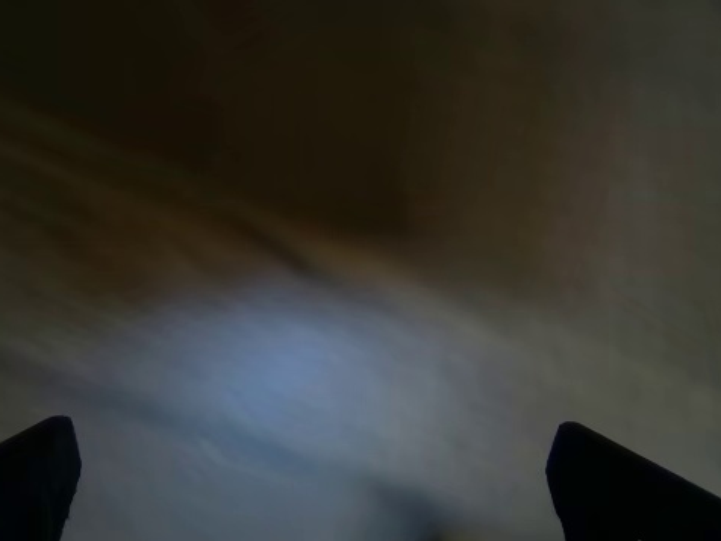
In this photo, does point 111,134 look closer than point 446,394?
Yes

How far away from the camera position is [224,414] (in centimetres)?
16.0

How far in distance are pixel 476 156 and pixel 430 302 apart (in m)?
0.047

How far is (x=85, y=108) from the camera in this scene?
0.131 meters

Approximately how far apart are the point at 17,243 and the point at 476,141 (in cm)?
14.0

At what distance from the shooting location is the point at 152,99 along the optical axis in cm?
13.3

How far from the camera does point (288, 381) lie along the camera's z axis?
0.160 meters

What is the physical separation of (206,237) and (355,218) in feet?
0.149

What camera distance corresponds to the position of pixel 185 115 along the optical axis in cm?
13.5

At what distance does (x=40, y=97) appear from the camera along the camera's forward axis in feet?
0.421

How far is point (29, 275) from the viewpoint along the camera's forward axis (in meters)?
0.140

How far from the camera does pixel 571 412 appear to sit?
177 mm

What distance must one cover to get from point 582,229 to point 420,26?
3.13 inches

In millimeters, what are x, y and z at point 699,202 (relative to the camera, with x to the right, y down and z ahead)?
(105, -21, 164)

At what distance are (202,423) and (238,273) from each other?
53mm

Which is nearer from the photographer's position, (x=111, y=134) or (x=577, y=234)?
(x=111, y=134)

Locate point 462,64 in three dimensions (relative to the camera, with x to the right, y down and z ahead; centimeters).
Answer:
(2.9, -5.9, 14.3)

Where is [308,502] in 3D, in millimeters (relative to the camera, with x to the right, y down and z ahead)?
(-19, 82, 172)

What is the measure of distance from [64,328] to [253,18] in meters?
0.109

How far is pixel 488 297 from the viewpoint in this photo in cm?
16.3
